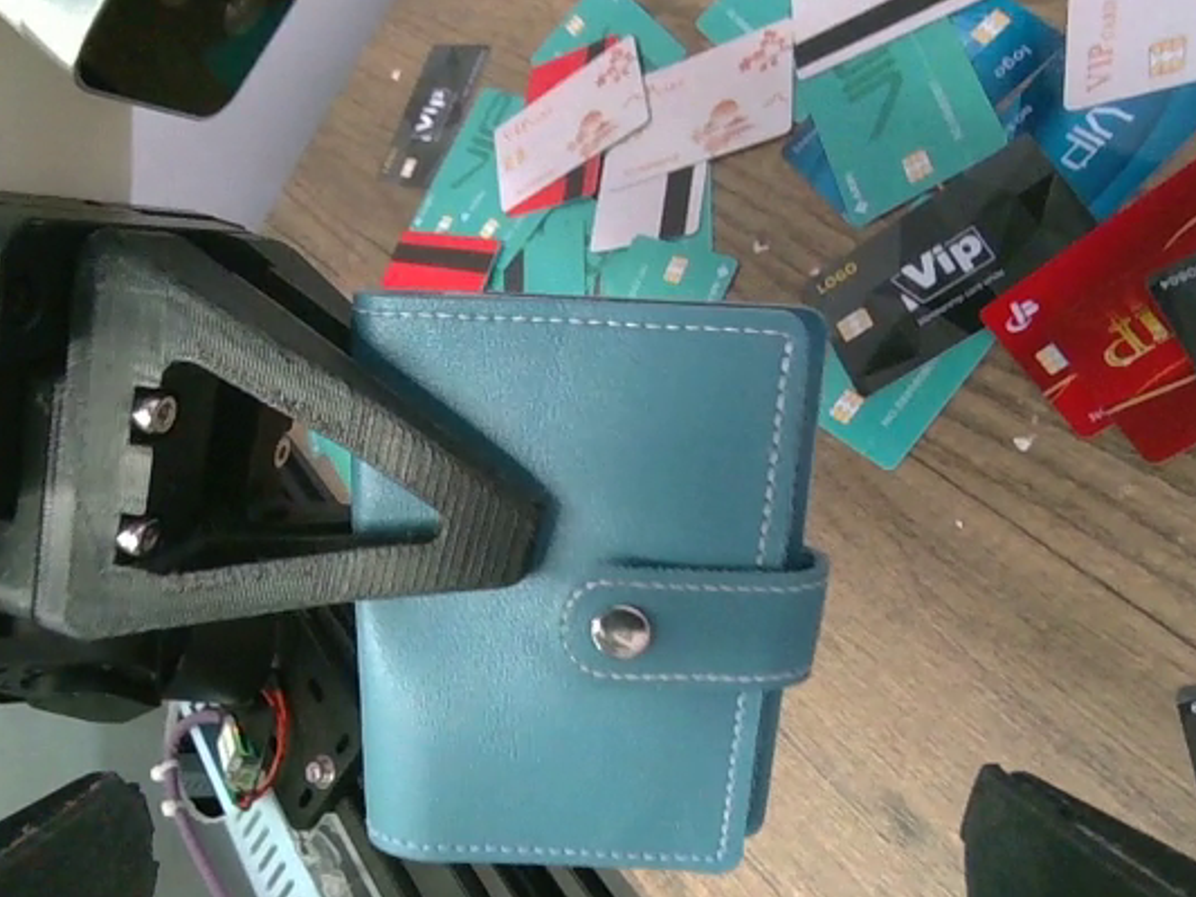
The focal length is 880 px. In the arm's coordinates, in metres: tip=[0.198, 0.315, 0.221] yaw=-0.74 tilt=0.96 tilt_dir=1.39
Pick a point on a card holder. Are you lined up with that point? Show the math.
Card holder: at (578, 713)
Spot straight below the gripper: (989, 818)
Offset right in the image: about -0.032 m
Offset up in the image: about 0.018 m
Image right, in the arm's axes = (cos(yaw), sin(yaw)) = (cos(-0.74), sin(-0.74)) = (0.738, -0.674)
Image up, in the arm's axes = (-sin(yaw), cos(yaw)) = (0.674, 0.738)
Move = offset right * image right + offset up * image up = -0.032 * (0.738, -0.674) + 0.018 * (0.674, 0.738) = (-0.011, 0.035) m
Target = tip + move = (0.198, 0.315) + (-0.011, 0.035) = (0.187, 0.350) m
Length of the move = sqrt((-0.011)^2 + 0.035^2) = 0.037 m
Lined up (within 0.02 m)? 0.037 >= 0.02, so no
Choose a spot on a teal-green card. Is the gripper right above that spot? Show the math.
Teal-green card: at (902, 115)
Spot straight below the gripper: (989, 818)
Offset right in the image: about 0.009 m (as if seen from straight overhead; perspective puts the point's pixel left of the landing spot)
Offset up in the image: about 0.240 m
Image right, in the arm's axes = (cos(yaw), sin(yaw)) = (cos(-0.74), sin(-0.74)) = (0.738, -0.674)
Image up, in the arm's axes = (-sin(yaw), cos(yaw)) = (0.674, 0.738)
Move = offset right * image right + offset up * image up = 0.009 * (0.738, -0.674) + 0.240 * (0.674, 0.738) = (0.168, 0.171) m
Target = tip + move = (0.198, 0.315) + (0.168, 0.171) = (0.366, 0.486) m
Length of the move = sqrt(0.168^2 + 0.171^2) = 0.240 m
Lined up (within 0.02 m)? 0.240 >= 0.02, so no
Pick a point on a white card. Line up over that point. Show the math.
White card: at (594, 106)
Spot straight below the gripper: (989, 818)
Offset right in the image: about -0.122 m
Offset up in the image: about 0.316 m
Image right, in the arm's axes = (cos(yaw), sin(yaw)) = (cos(-0.74), sin(-0.74)) = (0.738, -0.674)
Image up, in the arm's axes = (-sin(yaw), cos(yaw)) = (0.674, 0.738)
Move = offset right * image right + offset up * image up = -0.122 * (0.738, -0.674) + 0.316 * (0.674, 0.738) = (0.123, 0.315) m
Target = tip + move = (0.198, 0.315) + (0.123, 0.315) = (0.321, 0.630) m
Length of the move = sqrt(0.123^2 + 0.315^2) = 0.338 m
Lined up to begin with (within 0.02 m)? 0.338 >= 0.02, so no
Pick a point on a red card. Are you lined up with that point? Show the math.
Red card: at (428, 261)
Spot straight below the gripper: (989, 818)
Offset right in the image: about -0.230 m
Offset up in the image: about 0.277 m
Image right, in the arm's axes = (cos(yaw), sin(yaw)) = (cos(-0.74), sin(-0.74)) = (0.738, -0.674)
Image up, in the arm's axes = (-sin(yaw), cos(yaw)) = (0.674, 0.738)
Move = offset right * image right + offset up * image up = -0.230 * (0.738, -0.674) + 0.277 * (0.674, 0.738) = (0.017, 0.359) m
Target = tip + move = (0.198, 0.315) + (0.017, 0.359) = (0.215, 0.674) m
Length of the move = sqrt(0.017^2 + 0.359^2) = 0.359 m
Lined up (within 0.02 m)? 0.359 >= 0.02, so no
